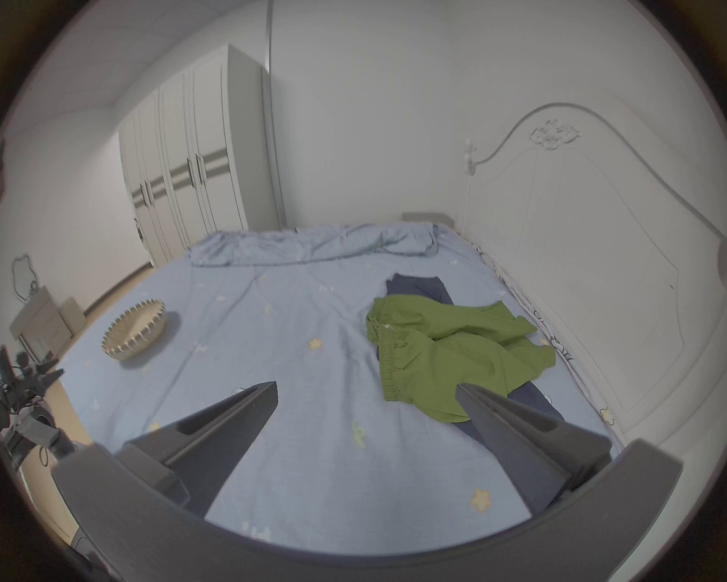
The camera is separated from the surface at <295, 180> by 62.3 inches.
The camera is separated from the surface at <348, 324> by 19.9 inches.
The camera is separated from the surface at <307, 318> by 20.8 inches.
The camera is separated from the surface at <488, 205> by 31.2 inches.
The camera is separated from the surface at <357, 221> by 68.5 inches.
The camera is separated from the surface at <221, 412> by 2.1 inches.
